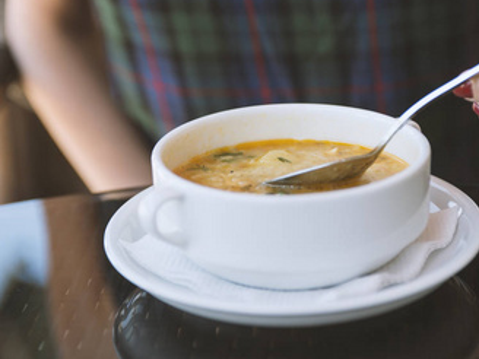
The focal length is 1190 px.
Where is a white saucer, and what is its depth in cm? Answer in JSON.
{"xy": [304, 311], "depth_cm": 46.5}
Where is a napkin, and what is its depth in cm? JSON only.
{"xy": [354, 288], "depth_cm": 49.0}
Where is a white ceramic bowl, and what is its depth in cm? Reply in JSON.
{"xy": [297, 218], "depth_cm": 47.7}
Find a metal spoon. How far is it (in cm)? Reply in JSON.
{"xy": [367, 159], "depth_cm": 55.3}
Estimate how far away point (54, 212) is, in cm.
64.3
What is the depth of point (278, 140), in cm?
60.1
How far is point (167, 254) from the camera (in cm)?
52.9
